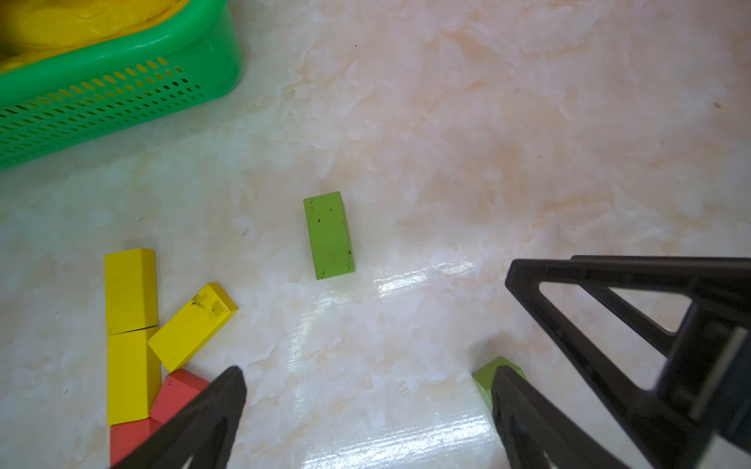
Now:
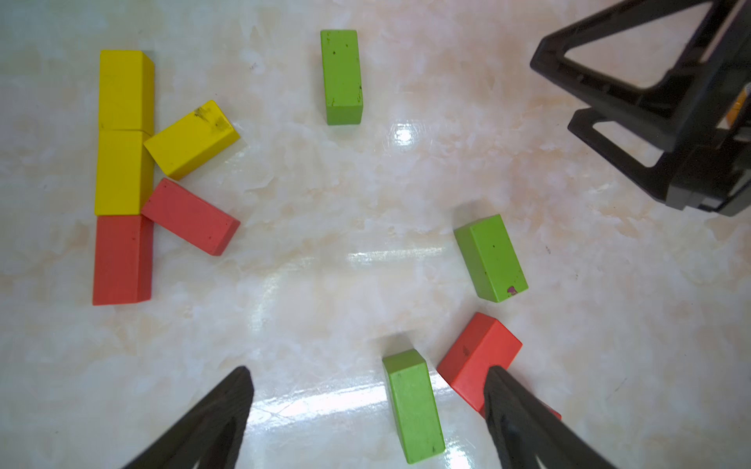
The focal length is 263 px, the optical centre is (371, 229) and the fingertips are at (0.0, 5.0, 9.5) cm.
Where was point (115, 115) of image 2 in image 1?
[121, 317]
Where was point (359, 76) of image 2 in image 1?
[347, 238]
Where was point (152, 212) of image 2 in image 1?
[159, 413]
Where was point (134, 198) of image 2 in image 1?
[142, 401]
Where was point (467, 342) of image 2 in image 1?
out of view
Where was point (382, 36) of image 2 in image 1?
[368, 172]
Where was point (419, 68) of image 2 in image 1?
[411, 198]
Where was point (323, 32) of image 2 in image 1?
[306, 200]
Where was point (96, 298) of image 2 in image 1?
out of view
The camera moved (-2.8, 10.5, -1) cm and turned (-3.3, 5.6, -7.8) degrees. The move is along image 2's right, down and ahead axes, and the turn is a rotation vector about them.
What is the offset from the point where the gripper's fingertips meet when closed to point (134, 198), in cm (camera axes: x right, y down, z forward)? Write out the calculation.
In image 1: (142, 401)
Lens distortion: small, but non-square pixels can throw off triangulation
Estimated depth ≈ 19.4 cm
Right of the camera = (x − centre x) × depth / focal length = (134 − 371) × 19.4 / 263 = -17.5 cm
Down from the camera = (y − centre y) × depth / focal length = (198 − 229) × 19.4 / 263 = -2.3 cm
Offset = (right, down, depth) − fingertips = (-17.5, -2.3, 19.4) − (0.0, 5.0, 9.5) = (-17.5, -7.3, 9.9) cm
Would the fingertips close on that exact spot? no
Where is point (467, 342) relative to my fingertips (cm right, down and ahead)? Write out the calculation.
In image 1: out of view, so can't triangulate
Estimated depth ≈ 21.2 cm
Right of the camera ≈ 7.8 cm
Down from the camera ≈ 8.6 cm
Offset = (right, down, depth) − fingertips = (7.8, 8.6, 21.2) − (0.0, 5.0, 9.5) = (7.8, 3.6, 11.7) cm
Would the fingertips close on that exact spot? no
